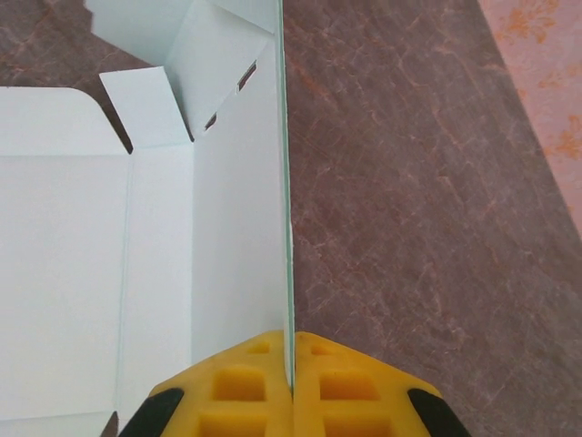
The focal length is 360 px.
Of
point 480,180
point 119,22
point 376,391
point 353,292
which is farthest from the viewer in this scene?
point 480,180

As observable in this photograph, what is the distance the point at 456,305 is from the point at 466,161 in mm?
142

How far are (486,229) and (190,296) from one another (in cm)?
29.4

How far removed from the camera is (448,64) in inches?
14.38

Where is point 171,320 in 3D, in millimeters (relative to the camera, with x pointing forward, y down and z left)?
(201, 59, 70)

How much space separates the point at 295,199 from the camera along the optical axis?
281 millimetres

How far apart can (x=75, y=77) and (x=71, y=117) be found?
0.161 ft

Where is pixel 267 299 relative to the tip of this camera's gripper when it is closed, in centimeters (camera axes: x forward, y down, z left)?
(2.3, -0.8, 0.9)

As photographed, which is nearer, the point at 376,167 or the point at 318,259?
the point at 318,259

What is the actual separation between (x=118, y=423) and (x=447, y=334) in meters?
0.266

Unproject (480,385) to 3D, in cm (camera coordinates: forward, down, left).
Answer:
(32.3, 15.6, -17.0)

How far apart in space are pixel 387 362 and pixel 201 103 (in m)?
0.243

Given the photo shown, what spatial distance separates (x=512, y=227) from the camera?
1.201 ft

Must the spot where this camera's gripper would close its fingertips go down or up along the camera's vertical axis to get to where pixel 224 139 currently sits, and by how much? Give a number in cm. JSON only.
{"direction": "up", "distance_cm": 7.1}

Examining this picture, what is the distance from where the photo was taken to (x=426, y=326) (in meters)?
0.311

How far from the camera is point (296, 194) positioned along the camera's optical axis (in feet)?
0.926

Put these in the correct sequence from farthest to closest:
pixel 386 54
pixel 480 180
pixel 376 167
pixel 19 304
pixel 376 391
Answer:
pixel 480 180, pixel 386 54, pixel 376 167, pixel 19 304, pixel 376 391

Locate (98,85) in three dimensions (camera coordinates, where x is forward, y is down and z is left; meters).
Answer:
(0.240, -0.089, 0.134)

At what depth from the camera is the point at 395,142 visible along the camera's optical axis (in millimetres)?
325

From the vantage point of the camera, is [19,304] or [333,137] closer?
[19,304]

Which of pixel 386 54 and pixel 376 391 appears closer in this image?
pixel 376 391

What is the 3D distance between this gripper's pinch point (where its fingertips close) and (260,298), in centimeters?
3.2

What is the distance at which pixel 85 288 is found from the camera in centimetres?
20.0

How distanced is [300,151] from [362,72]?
103 millimetres

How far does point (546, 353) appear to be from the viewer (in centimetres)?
35.9

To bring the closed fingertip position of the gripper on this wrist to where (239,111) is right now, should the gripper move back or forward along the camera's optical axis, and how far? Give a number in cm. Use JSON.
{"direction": "forward", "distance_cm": 5.9}

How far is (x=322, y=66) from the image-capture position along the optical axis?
308mm
